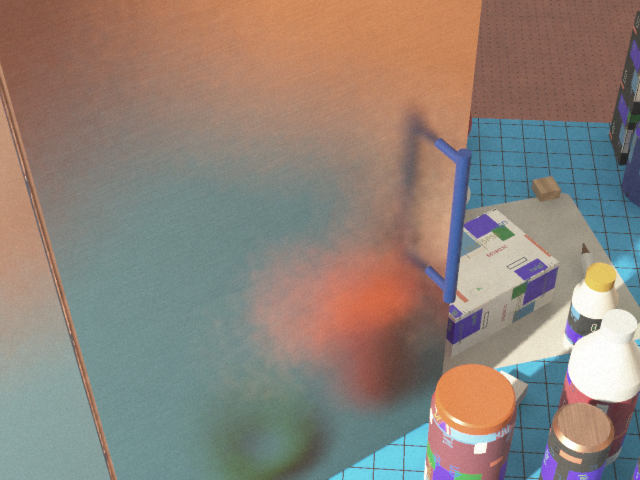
Relative to the camera, the box at (496, 280) sits at a depth of 111 centimeters.
Out of the block at (546, 188) and the spot at (427, 404), closest to the camera is the spot at (427, 404).
The camera depth at the bottle at (607, 373) is 93 centimeters.
The distance from the camera to the spot at (141, 312) exceeds that to the spot at (92, 170) by 10 centimeters.
Along the camera's viewing axis, the spot at (74, 182) is 61 centimeters out.
Given the spot at (455, 328) and the spot at (237, 363), the farther one from the lens is the spot at (455, 328).
The distance between the camera and the spot at (389, 368) comes out to 95 centimeters.
The segment joining the block at (546, 188) and the box at (496, 280) has a length of 23 centimeters.
